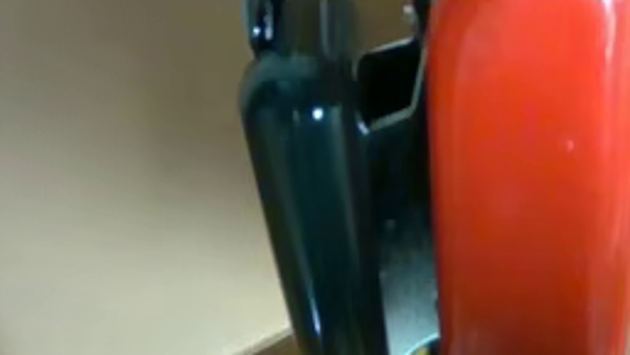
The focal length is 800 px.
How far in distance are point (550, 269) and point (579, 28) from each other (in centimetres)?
1.8

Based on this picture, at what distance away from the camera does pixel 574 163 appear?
5.3cm

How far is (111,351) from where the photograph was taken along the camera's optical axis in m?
0.261

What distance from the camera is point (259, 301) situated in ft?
0.789

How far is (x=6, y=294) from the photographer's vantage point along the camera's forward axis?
27.3 cm

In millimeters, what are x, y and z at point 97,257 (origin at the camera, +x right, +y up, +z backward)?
(-64, -24, -260)

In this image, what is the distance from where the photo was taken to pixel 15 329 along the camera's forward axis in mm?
276

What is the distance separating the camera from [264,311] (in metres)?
0.240

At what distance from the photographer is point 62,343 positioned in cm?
26.9

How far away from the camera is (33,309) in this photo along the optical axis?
27.0 centimetres

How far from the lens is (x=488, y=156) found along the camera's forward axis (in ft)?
0.178

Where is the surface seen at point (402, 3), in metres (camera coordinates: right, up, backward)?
(0.031, 0.060, -0.273)

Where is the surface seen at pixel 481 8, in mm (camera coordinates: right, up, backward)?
(11, 11, -51)
